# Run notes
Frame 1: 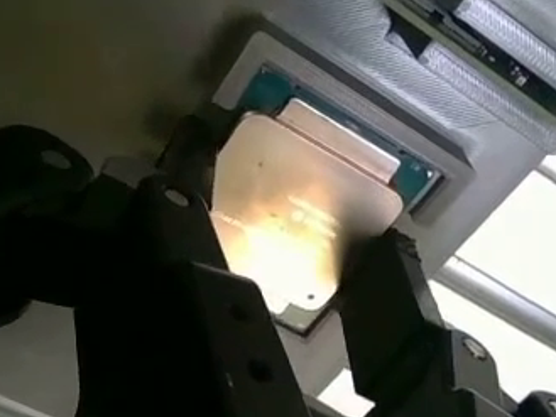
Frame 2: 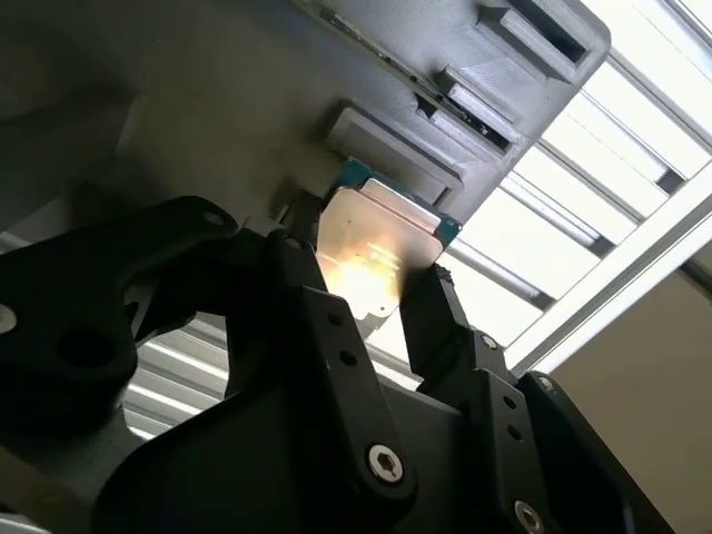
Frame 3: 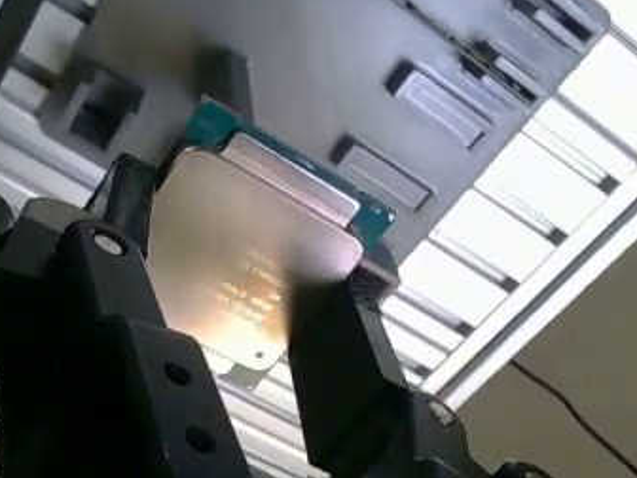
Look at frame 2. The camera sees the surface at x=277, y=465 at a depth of 0.064 meters.
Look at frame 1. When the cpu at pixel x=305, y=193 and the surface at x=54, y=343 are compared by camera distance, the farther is the surface at x=54, y=343.
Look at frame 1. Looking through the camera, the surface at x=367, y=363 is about 0.135 meters away.
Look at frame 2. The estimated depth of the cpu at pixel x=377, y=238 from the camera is 0.145 meters.
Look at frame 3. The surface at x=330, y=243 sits 0.145 meters from the camera.
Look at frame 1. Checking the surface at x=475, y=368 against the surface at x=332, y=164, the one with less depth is the surface at x=475, y=368.
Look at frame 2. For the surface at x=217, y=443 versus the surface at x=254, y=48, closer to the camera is the surface at x=217, y=443.
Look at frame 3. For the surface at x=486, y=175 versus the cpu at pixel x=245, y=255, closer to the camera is the cpu at pixel x=245, y=255.
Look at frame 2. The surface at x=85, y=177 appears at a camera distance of 0.187 meters.
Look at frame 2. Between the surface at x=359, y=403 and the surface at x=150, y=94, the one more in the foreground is the surface at x=359, y=403.
